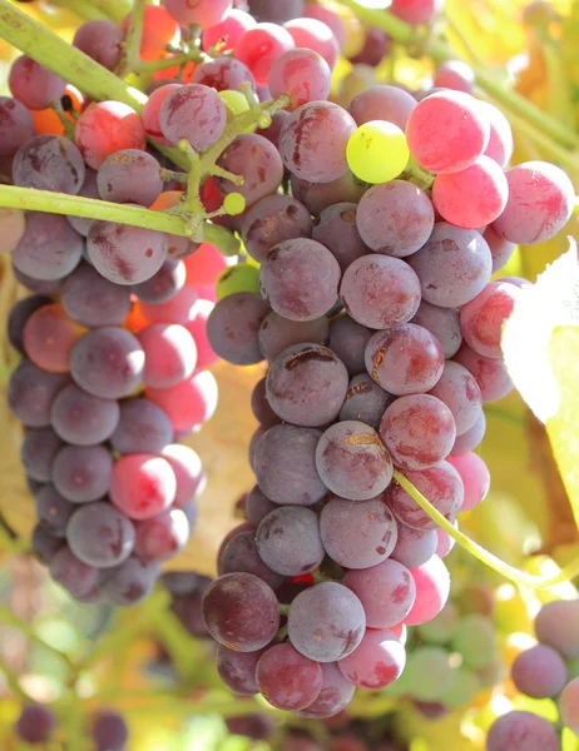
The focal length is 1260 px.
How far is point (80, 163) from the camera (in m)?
0.307
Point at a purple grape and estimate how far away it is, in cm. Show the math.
Pixel: (453, 265)
Opposite edges: (439, 304), (465, 229)
Apparent size = √((465 − 439)² + (304 − 229)²) = 79 px
Actual size ≈ 1.8 cm
Distance = focal length × actual size ÷ apparent size = 1260 × 1.8 ÷ 79 = 28.7 cm
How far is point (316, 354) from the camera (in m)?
0.281
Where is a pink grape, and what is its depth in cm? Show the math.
Pixel: (448, 132)
Opposite edges: (414, 157), (480, 108)
Apparent size = √((480 − 414)² + (157 − 108)²) = 82 px
Actual size ≈ 1.8 cm
Distance = focal length × actual size ÷ apparent size = 1260 × 1.8 ÷ 82 = 27.7 cm
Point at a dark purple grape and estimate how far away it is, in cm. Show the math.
Pixel: (290, 466)
Opposite edges: (280, 424), (298, 505)
Apparent size = √((298 − 280)² + (505 − 424)²) = 83 px
Actual size ≈ 1.8 cm
Distance = focal length × actual size ÷ apparent size = 1260 × 1.8 ÷ 83 = 27.3 cm
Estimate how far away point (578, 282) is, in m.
0.281
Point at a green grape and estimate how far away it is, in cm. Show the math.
Pixel: (377, 152)
Opposite edges: (356, 175), (399, 128)
Apparent size = √((399 − 356)² + (175 − 128)²) = 64 px
Actual size ≈ 1.4 cm
Distance = focal length × actual size ÷ apparent size = 1260 × 1.4 ÷ 64 = 27.6 cm
